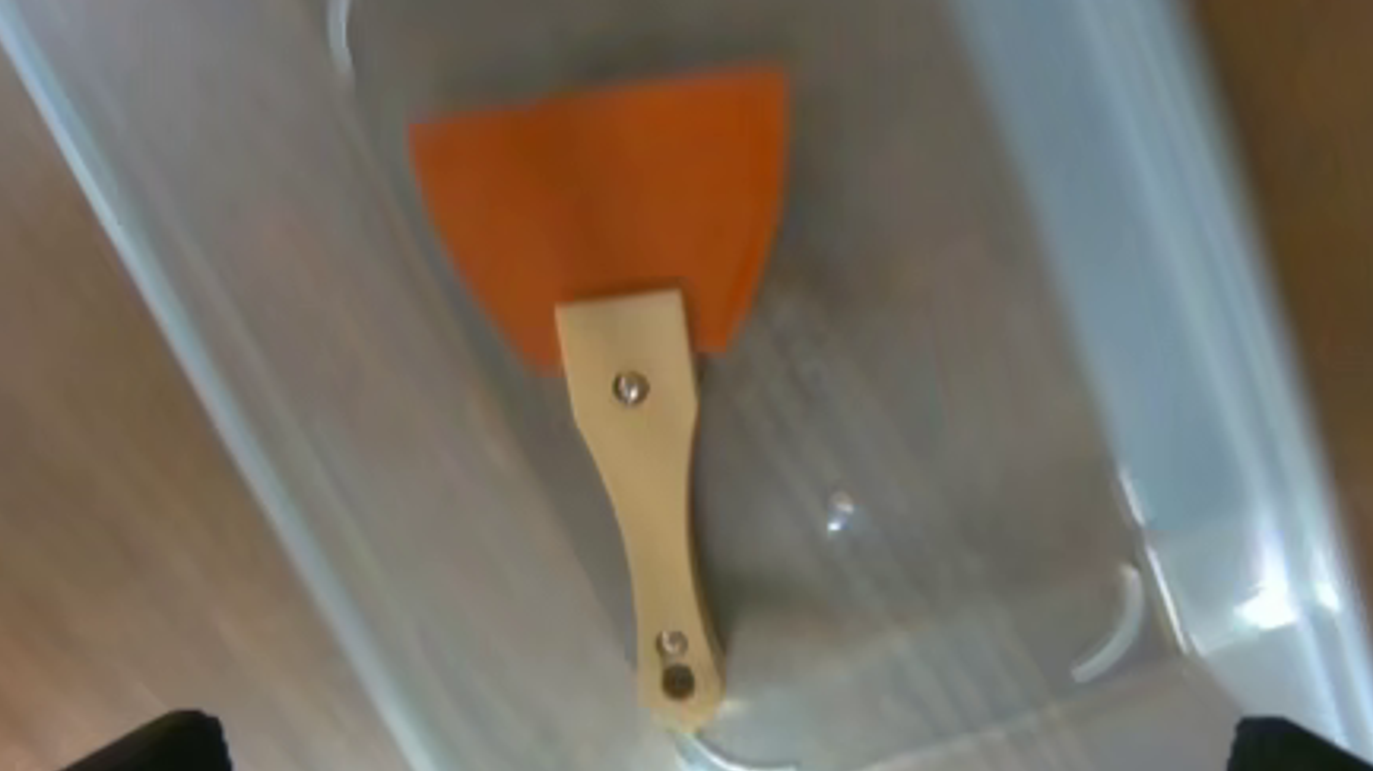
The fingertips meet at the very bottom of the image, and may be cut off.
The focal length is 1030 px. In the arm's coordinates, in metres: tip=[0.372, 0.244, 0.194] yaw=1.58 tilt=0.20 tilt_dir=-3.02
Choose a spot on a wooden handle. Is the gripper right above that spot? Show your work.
Wooden handle: pixel (623, 337)
Going straight down, the gripper lands at: (736, 344)
Gap right in the image ≈ -0.029 m
Gap up in the image ≈ 0.005 m
Image right, in the arm's axes = (cos(yaw), sin(yaw)) = (cos(1.58), sin(1.58)) = (-0.009, 1.000)
Image up, in the arm's axes = (-sin(yaw), cos(yaw)) = (-1.000, -0.009)
Move = gap right × image right + gap up × image up = -0.029 × (-0.009, 1.000) + 0.005 × (-1.000, -0.009) = (-0.005, -0.029) m
Target = tip + move = (0.372, 0.244) + (-0.005, -0.029) = (0.367, 0.215) m
Distance to move = √((-0.005)² + (-0.029)²) = 0.029 m
Lined up (within 0.02 m)? 0.029 ≥ 0.02, so no
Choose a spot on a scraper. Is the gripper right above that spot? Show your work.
Scraper: pixel (604, 188)
Going straight down, the gripper lands at: (736, 344)
Gap right in the image ≈ -0.035 m
Gap up in the image ≈ 0.043 m
Image right, in the arm's axes = (cos(yaw), sin(yaw)) = (cos(1.58), sin(1.58)) = (-0.009, 1.000)
Image up, in the arm's axes = (-sin(yaw), cos(yaw)) = (-1.000, -0.009)
Move = gap right × image right + gap up × image up = -0.035 × (-0.009, 1.000) + 0.043 × (-1.000, -0.009) = (-0.043, -0.035) m
Target = tip + move = (0.372, 0.244) + (-0.043, -0.035) = (0.329, 0.209) m
Distance to move = √((-0.043)² + (-0.035)²) = 0.055 m
Lined up (within 0.02 m)? 0.055 ≥ 0.02, so no
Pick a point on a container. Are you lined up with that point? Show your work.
Container: pixel (1025, 560)
Going straight down, the gripper lands at: (736, 344)
Gap right in the image ≈ 0.086 m
Gap up in the image ≈ -0.064 m
Image right, in the arm's axes = (cos(yaw), sin(yaw)) = (cos(1.58), sin(1.58)) = (-0.009, 1.000)
Image up, in the arm's axes = (-sin(yaw), cos(yaw)) = (-1.000, -0.009)
Move = gap right × image right + gap up × image up = 0.086 × (-0.009, 1.000) + (-0.064) × (-1.000, -0.009) = (0.063, 0.087) m
Target = tip + move = (0.372, 0.244) + (0.063, 0.087) = (0.435, 0.331) m
Distance to move = √(0.063² + 0.087²) = 0.107 m
Lined up (within 0.02 m)? 0.107 ≥ 0.02, so no
